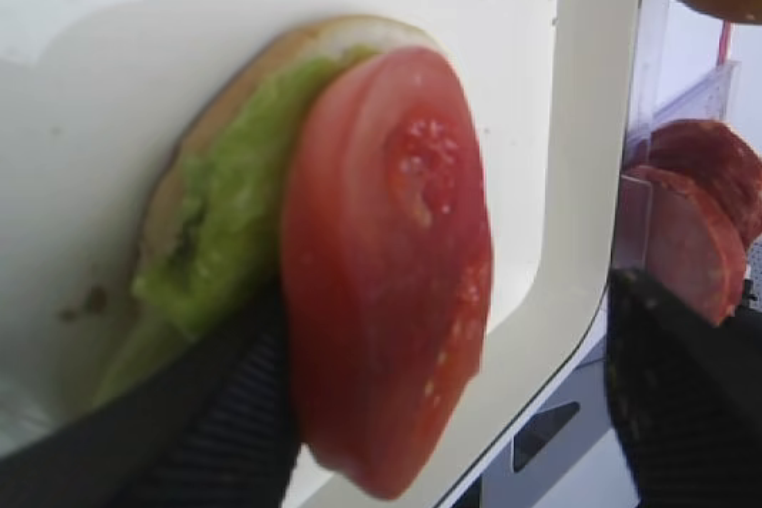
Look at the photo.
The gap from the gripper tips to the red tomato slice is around 2.5 cm.
